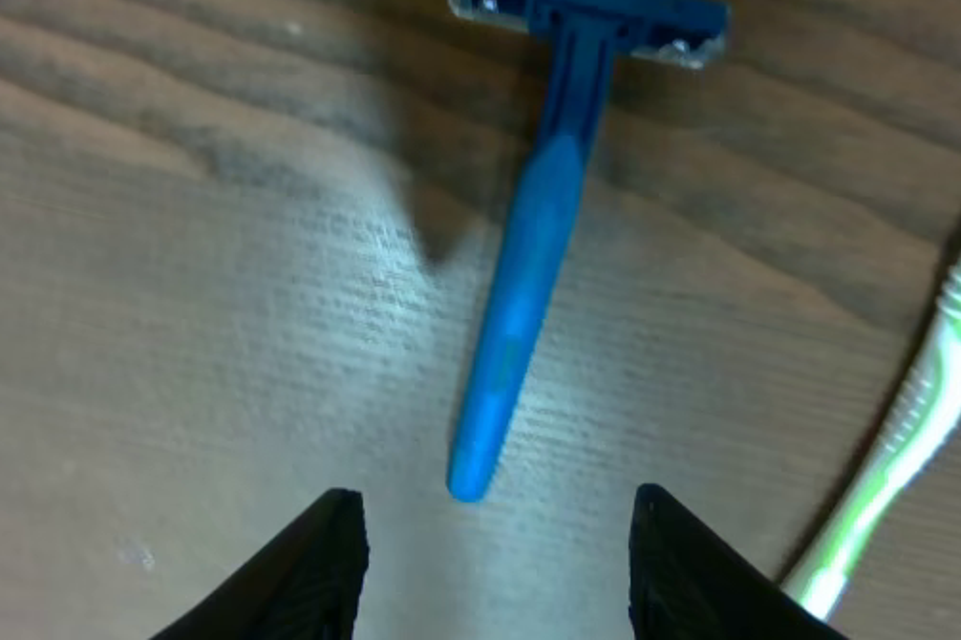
If a scanner read this picture from top to bottom, which of the blue razor at <604, 18> or the toothbrush at <954, 363> would get scanned last?
the toothbrush
To move the toothbrush at <954, 363> farther from the middle of the picture, which way would it have to go, left or right?
right
